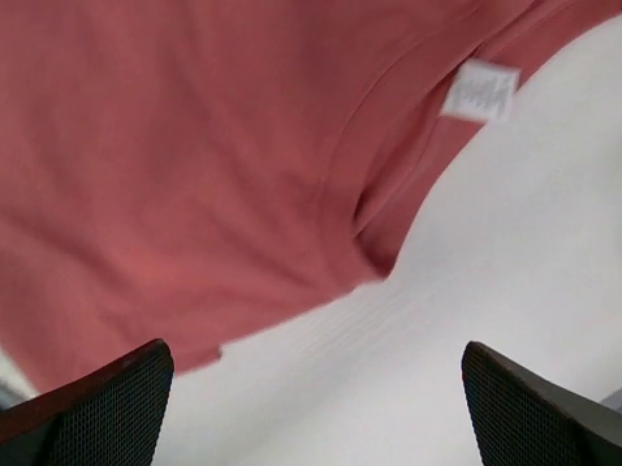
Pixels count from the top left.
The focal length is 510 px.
Measured across, the white tag located at 480,90 comes to 0.031 m.
The estimated depth of the white tag located at 480,90 from the camera is 0.250 m.
